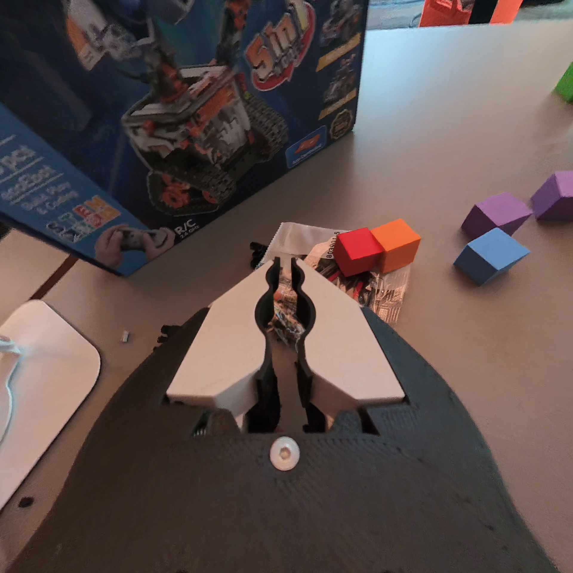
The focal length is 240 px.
Q: Please tell me the depth of the spot at 543,471 as seen from the camera.
A: 13.0 cm from the camera.
Q: What distance separates the spot at 357,209 from the camera?
A: The spot at 357,209 sits about 23.5 cm away.
Q: How far away from the viewer does the spot at 392,296 sit?
A: 18.3 cm or so.
Q: Which one is deeper in the image, the spot at 533,408 or the spot at 568,224?
A: That's the spot at 568,224.
Q: I'd like the distance from the camera to the spot at 508,220.
A: Roughly 17.0 cm.
Q: Estimate depth: the spot at 425,118.
A: Depth: 26.8 cm.
Q: Checking: how far is the spot at 533,408 from the spot at 568,224?
A: Close to 14.4 cm.
Q: Between the spot at 357,209 and the spot at 425,118, how far is it?
A: Estimated: 14.4 cm.
